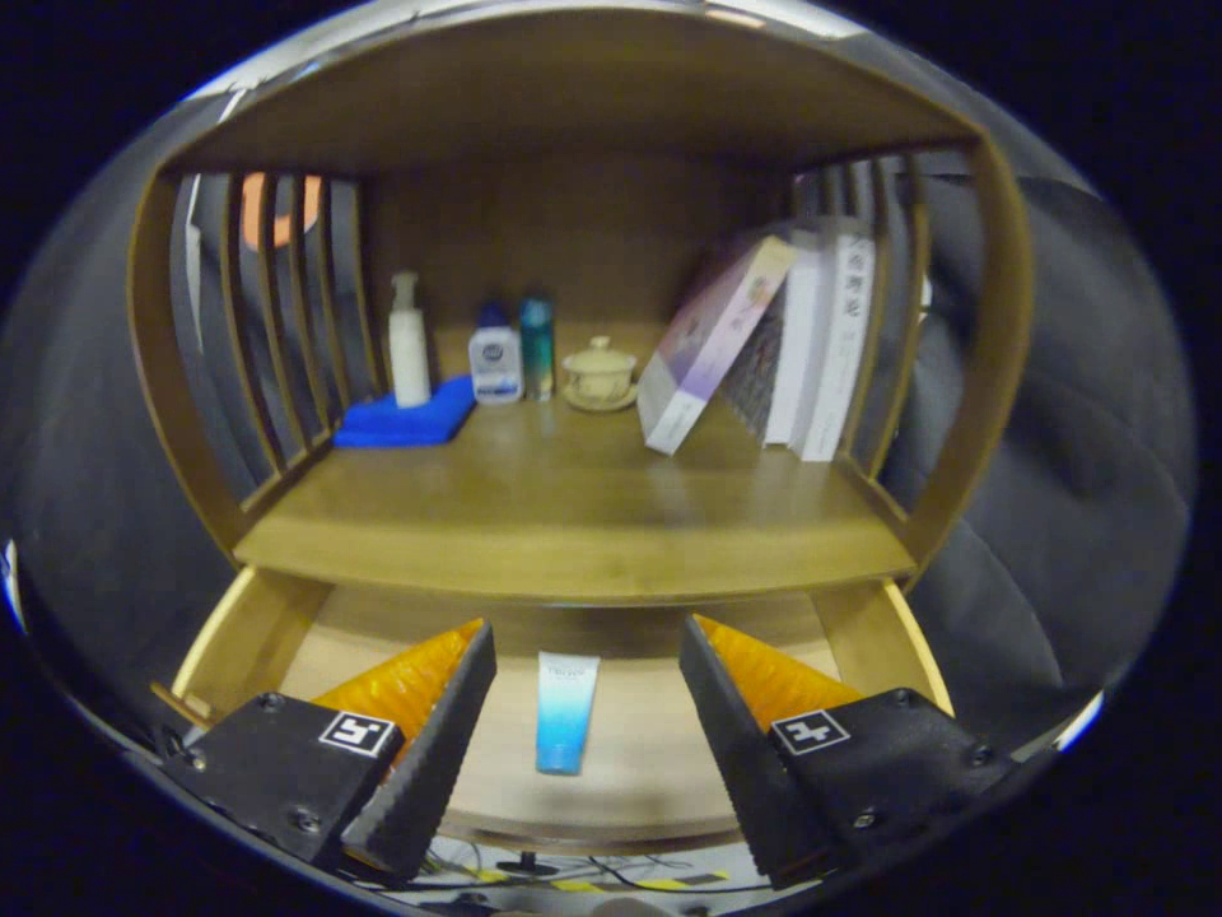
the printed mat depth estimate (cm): not found
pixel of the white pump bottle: (409, 340)
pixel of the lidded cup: (598, 375)
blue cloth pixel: (405, 422)
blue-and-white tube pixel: (567, 715)
